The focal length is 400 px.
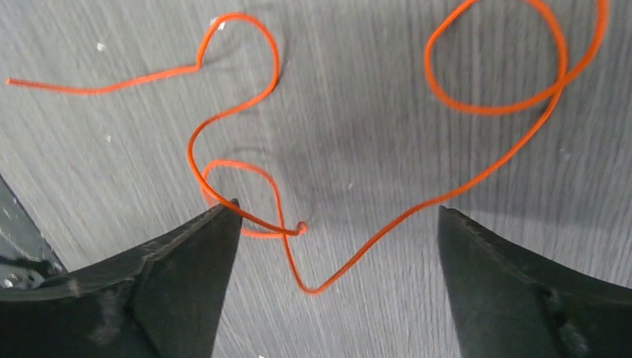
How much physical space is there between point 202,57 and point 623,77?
5.73 inches

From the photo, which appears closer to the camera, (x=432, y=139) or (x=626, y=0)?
(x=626, y=0)

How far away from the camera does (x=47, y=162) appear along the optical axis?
0.24 metres

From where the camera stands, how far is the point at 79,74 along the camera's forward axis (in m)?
0.19

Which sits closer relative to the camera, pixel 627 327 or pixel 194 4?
pixel 627 327

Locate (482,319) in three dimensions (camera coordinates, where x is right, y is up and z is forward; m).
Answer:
(0.043, -0.036, 0.099)

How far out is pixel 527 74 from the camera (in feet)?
0.39

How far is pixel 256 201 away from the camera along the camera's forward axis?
0.638 feet

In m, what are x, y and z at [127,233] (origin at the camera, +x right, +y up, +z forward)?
(-0.115, -0.033, 0.251)

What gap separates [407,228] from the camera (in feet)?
0.56

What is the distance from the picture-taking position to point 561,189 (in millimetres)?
136

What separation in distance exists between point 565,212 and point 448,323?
0.09 m

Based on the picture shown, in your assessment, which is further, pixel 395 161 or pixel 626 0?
pixel 395 161

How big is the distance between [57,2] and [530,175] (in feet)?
0.66

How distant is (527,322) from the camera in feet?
0.24

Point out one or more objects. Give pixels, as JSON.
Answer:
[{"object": "thin orange cable", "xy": [494, 108]}]

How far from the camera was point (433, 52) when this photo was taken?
0.13m
